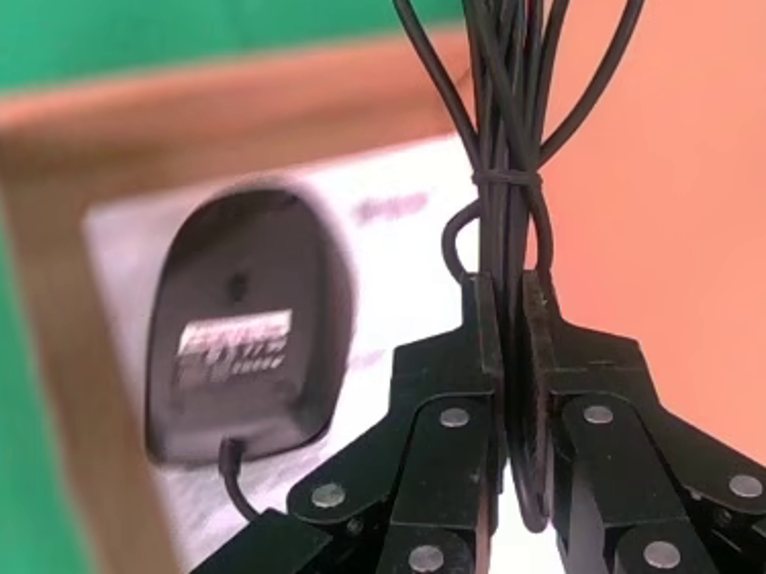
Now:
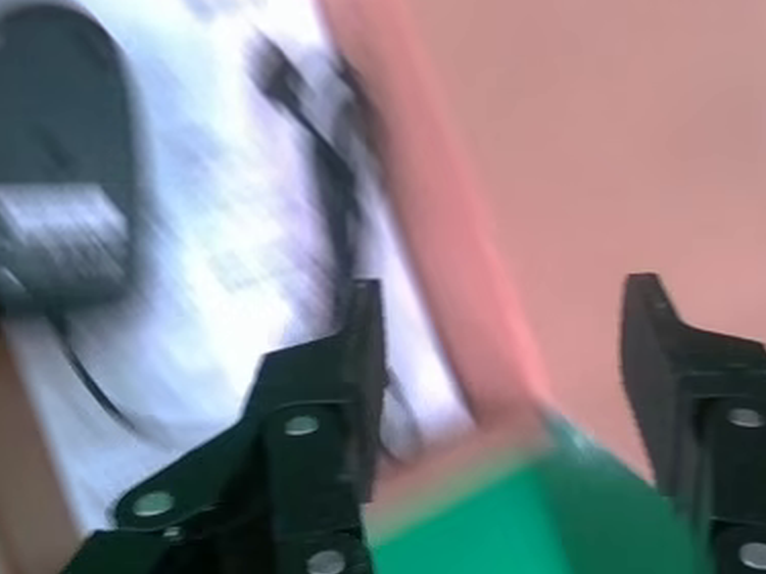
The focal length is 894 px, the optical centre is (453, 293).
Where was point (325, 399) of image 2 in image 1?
on the gripper
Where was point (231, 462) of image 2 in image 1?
on the gripper
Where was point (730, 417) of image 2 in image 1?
on the gripper
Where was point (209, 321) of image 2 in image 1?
out of view
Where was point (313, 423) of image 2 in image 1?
on the gripper
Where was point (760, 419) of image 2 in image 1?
on the gripper
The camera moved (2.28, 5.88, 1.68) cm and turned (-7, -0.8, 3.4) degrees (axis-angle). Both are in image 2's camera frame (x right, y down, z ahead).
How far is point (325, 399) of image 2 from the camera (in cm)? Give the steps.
Same point in image 1: it moves with the camera, so can't triangulate
Depth by eye ≈ 12.1 cm
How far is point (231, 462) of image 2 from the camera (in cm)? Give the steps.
Same point in image 1: it moves with the camera, so can't triangulate
Depth by eye ≈ 11.1 cm
